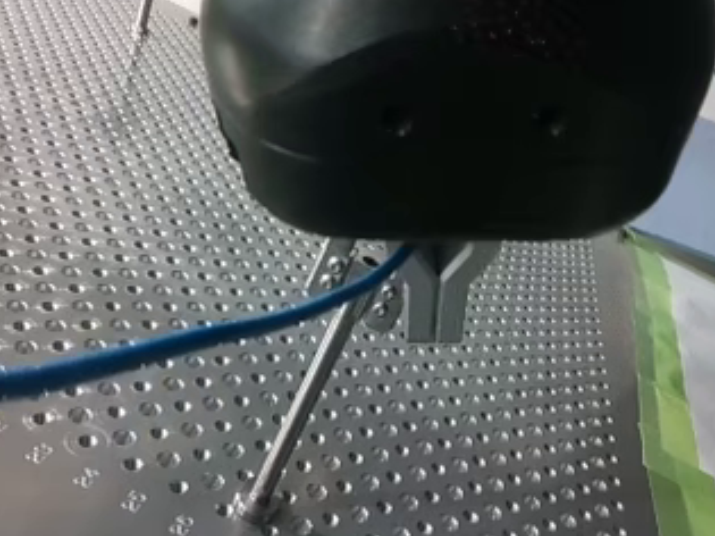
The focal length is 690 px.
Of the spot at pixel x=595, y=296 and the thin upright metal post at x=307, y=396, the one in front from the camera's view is the thin upright metal post at x=307, y=396.
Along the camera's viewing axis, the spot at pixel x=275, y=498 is 27.8 cm out.
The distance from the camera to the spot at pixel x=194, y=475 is 27.8 cm.
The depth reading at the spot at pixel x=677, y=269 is 77.6 cm.
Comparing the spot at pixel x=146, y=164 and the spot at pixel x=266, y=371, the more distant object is the spot at pixel x=146, y=164.
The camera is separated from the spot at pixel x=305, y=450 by 31.3 cm.
